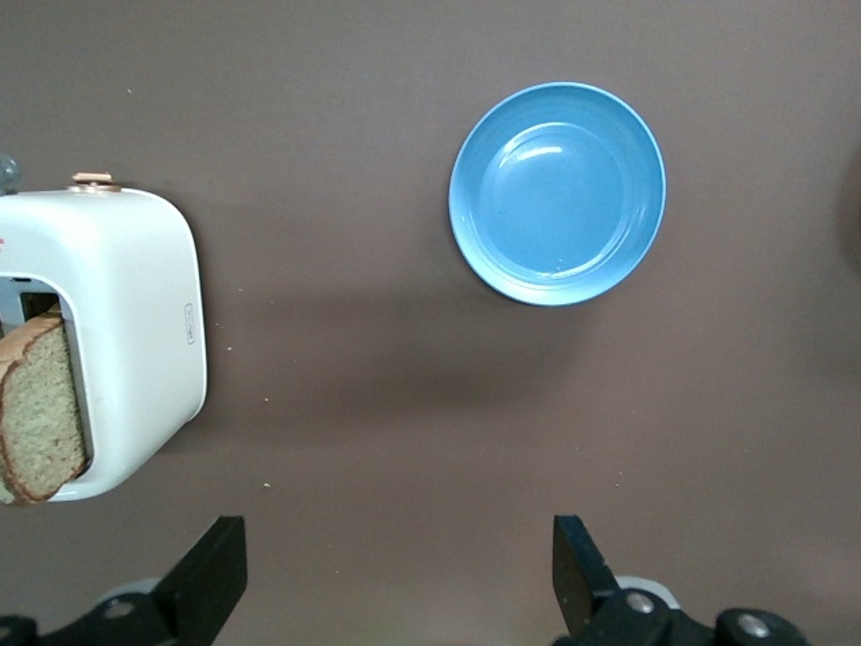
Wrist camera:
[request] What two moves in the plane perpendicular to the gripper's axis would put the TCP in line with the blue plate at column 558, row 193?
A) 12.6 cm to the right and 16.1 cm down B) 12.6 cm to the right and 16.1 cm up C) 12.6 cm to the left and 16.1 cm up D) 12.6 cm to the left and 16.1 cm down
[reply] B) 12.6 cm to the right and 16.1 cm up
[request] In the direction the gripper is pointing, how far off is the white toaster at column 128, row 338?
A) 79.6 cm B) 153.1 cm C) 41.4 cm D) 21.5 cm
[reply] D) 21.5 cm
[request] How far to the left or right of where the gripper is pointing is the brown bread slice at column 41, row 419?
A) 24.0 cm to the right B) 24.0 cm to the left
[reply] B) 24.0 cm to the left
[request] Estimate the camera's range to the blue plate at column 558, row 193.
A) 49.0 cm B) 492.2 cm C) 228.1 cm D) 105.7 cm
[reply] A) 49.0 cm
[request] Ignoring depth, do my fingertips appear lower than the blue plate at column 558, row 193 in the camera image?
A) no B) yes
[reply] B) yes
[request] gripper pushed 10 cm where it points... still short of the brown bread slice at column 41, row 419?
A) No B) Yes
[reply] B) Yes
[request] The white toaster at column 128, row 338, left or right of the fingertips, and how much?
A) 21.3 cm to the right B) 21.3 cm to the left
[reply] B) 21.3 cm to the left
